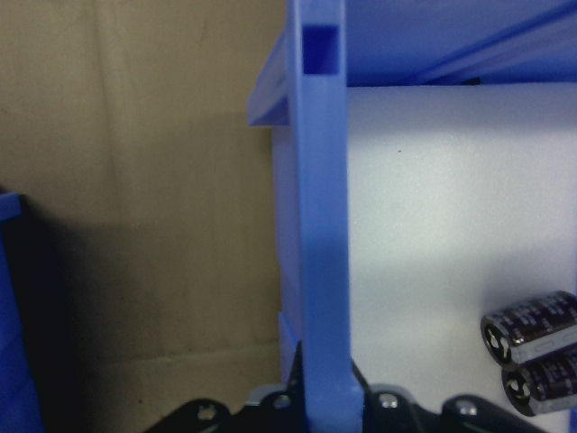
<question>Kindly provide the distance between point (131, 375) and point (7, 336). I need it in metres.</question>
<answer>approx 0.074m</answer>
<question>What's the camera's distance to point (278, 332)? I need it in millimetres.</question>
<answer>Roughly 278mm from the viewpoint.</answer>
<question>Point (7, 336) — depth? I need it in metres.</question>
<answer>It's 0.232m away.</answer>
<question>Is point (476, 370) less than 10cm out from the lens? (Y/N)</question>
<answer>N</answer>
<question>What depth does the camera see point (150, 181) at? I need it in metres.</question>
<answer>I'd estimate 0.249m.</answer>
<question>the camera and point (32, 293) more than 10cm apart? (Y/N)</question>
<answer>Y</answer>
